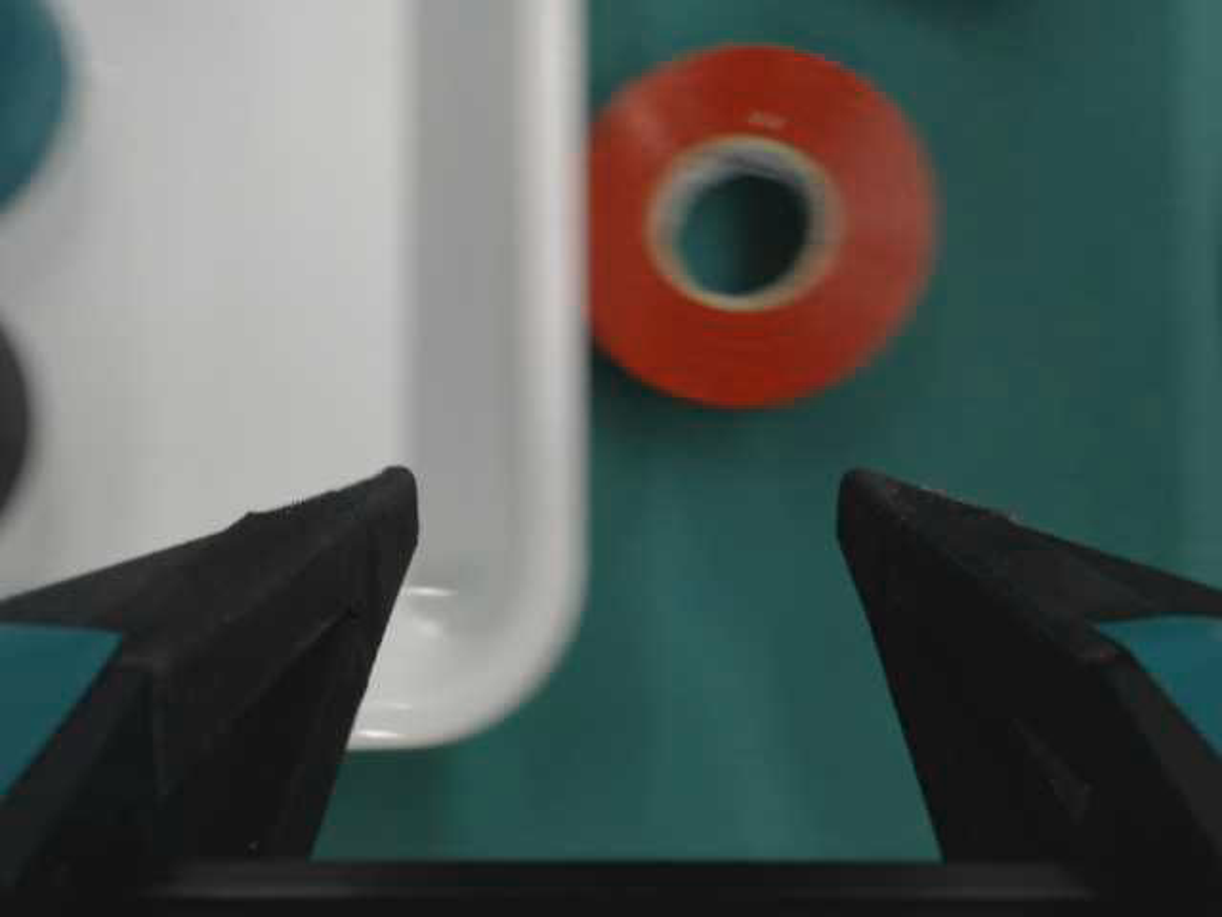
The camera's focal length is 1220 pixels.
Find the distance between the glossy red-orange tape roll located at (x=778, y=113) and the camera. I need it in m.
0.246m
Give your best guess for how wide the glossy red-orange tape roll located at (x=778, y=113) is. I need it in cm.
6.8cm
